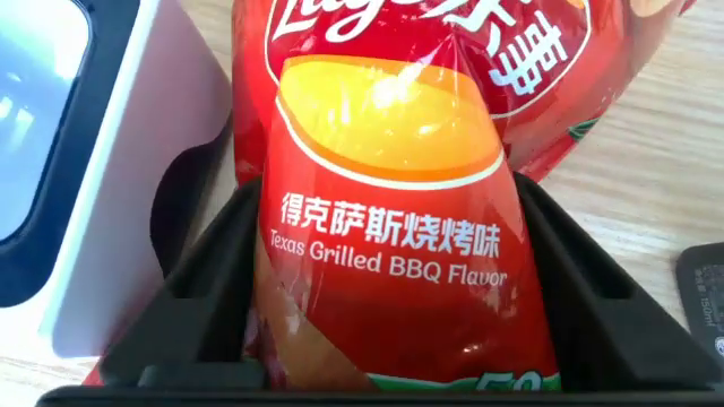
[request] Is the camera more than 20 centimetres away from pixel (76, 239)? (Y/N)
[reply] N
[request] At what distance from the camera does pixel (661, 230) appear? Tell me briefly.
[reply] About 15.5 centimetres.
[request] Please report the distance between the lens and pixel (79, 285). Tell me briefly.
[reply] Estimated at 9.6 centimetres.
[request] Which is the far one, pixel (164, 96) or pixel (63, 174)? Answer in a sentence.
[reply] The farther one is pixel (164, 96).
